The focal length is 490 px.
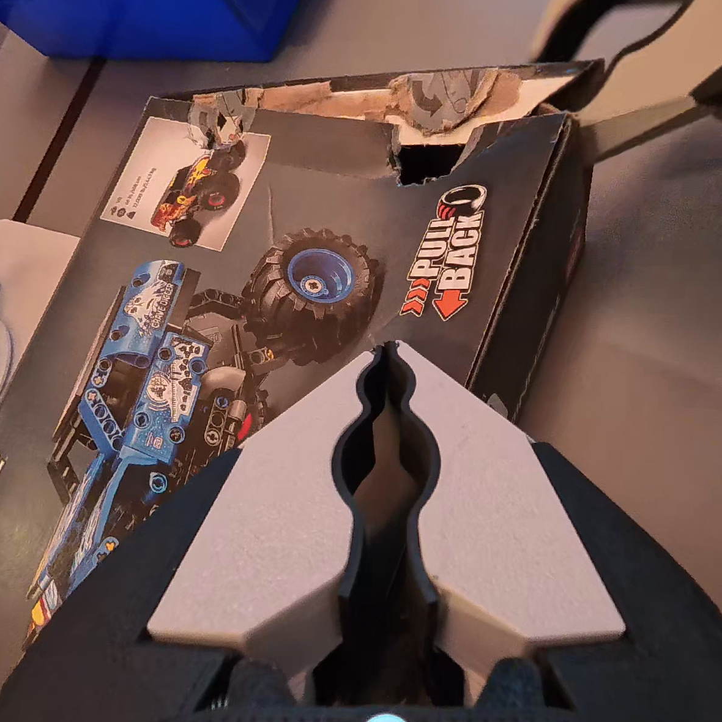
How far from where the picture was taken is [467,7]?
0.278m

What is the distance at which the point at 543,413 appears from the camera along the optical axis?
18.7cm

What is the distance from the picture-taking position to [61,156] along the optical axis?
406mm

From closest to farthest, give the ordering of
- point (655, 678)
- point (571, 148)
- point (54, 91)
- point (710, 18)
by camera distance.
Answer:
point (655, 678), point (710, 18), point (571, 148), point (54, 91)

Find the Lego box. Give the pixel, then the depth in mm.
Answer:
(311, 226), 182 mm

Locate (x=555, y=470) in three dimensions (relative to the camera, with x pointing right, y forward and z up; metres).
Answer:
(0.036, 0.086, -0.021)

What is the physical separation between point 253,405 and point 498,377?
80 millimetres

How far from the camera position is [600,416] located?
0.584 feet

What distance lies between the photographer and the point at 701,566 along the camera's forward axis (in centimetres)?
14.9

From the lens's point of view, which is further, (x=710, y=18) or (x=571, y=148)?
(x=571, y=148)

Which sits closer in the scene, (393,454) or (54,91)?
(393,454)

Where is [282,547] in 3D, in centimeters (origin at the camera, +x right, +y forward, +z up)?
(-1.2, 7.3, -2.9)

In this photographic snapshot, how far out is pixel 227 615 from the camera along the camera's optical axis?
0.064 m

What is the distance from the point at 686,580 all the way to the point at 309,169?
0.175 m

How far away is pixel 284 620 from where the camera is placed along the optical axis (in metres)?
0.063

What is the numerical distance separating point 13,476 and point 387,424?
153 mm

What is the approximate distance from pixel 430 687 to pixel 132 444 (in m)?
0.133

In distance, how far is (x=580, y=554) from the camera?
0.069m
